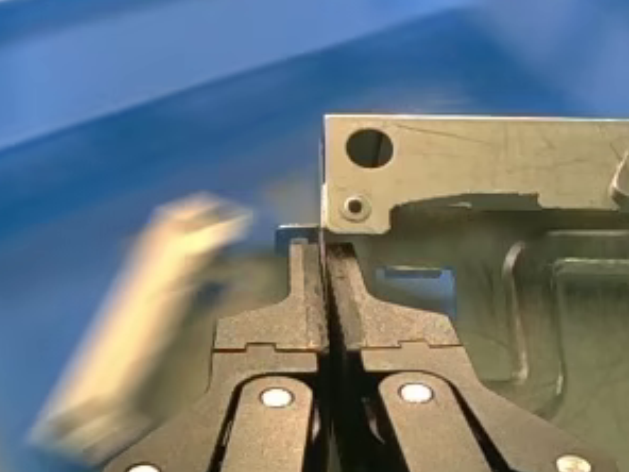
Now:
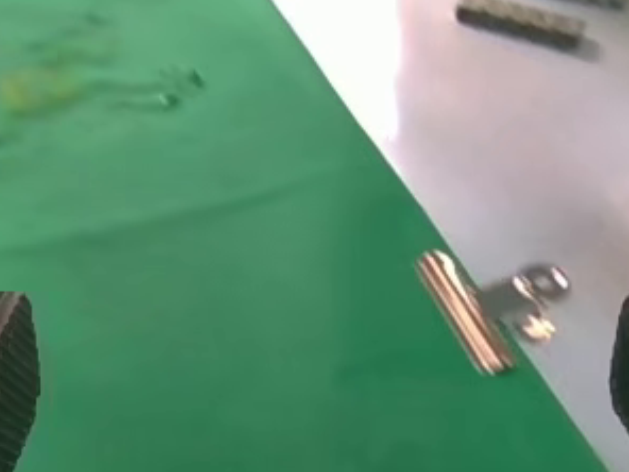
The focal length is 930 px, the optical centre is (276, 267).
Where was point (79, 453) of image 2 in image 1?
out of view
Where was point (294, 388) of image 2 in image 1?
out of view
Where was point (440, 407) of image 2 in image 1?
out of view
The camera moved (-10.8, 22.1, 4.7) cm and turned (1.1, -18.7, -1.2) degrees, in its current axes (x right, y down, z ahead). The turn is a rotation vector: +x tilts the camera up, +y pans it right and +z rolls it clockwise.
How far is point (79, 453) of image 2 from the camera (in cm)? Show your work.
Same point in image 1: out of view, so can't triangulate
Depth by eye ≈ 37.7 cm
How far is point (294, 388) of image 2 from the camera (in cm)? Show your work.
Same point in image 1: out of view, so can't triangulate
Depth by eye ≈ 40.5 cm
